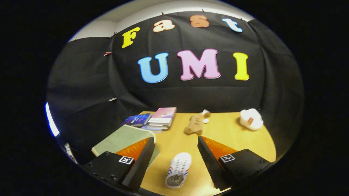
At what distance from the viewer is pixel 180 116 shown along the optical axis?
2.612 ft

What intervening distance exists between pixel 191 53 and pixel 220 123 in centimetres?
69.0

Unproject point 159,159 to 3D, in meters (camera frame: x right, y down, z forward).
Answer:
(-0.089, 0.339, 0.364)

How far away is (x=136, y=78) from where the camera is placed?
0.857 meters

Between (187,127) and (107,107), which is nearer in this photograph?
(187,127)

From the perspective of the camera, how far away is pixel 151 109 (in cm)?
99.8

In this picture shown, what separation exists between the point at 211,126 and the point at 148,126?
440mm

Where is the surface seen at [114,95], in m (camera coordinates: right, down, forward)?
(-0.791, -0.093, 0.938)

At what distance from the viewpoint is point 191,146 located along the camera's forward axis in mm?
430

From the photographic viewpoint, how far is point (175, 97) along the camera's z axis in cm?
86.0

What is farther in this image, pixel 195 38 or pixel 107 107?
pixel 107 107

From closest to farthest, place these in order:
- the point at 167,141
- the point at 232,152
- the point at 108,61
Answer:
the point at 232,152 < the point at 167,141 < the point at 108,61

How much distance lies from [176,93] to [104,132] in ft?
3.282

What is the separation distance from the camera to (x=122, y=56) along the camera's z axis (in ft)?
2.545

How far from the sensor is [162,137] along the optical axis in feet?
1.763

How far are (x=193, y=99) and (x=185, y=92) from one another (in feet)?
0.343

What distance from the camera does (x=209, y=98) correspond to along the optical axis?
2.588 feet
